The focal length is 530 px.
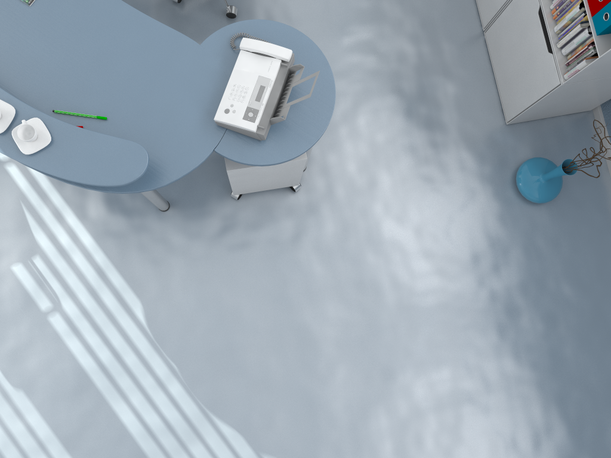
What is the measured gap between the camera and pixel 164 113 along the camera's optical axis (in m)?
2.11

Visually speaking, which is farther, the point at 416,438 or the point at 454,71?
the point at 454,71

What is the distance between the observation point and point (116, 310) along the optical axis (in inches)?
107

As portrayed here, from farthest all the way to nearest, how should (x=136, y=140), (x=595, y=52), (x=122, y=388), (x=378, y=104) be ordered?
(x=378, y=104) > (x=122, y=388) > (x=595, y=52) > (x=136, y=140)

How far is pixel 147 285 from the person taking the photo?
2.76 metres

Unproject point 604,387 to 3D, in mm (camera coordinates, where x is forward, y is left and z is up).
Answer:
(2877, -1627, -864)

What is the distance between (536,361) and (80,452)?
7.91 ft

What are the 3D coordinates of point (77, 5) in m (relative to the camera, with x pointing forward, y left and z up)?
(2.14, 0.92, 0.90)

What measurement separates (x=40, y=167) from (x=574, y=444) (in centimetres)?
291

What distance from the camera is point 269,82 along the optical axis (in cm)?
207

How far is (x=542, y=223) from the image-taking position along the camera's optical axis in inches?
117

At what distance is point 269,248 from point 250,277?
0.18 metres

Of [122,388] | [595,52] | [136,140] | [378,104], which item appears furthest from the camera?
[378,104]

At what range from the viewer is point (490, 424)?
280cm

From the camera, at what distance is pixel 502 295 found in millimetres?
2900

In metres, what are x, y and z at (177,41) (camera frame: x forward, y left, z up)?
(2.16, 0.52, 0.76)

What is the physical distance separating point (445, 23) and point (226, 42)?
60.1 inches

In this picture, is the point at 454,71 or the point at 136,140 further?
the point at 454,71

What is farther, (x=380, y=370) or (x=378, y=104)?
(x=378, y=104)

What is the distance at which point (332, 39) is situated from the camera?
302 centimetres

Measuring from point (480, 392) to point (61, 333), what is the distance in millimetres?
2201

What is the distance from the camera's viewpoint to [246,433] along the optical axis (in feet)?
8.85

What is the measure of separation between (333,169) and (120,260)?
1.24 meters
